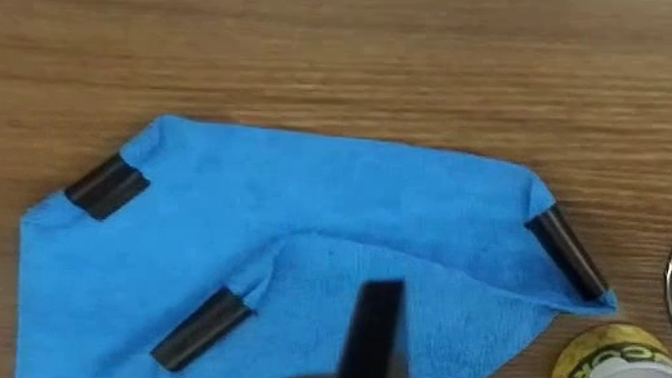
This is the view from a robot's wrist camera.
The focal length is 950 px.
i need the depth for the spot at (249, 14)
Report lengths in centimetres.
approximately 47.9 cm
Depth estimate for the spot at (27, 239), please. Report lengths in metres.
approximately 0.500 m
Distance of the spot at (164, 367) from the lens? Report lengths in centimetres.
approximately 48.3 cm
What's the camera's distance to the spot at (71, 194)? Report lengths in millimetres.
approximately 485 mm
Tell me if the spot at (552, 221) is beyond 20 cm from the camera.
yes
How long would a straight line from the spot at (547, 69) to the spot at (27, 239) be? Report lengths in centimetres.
approximately 26.9 cm
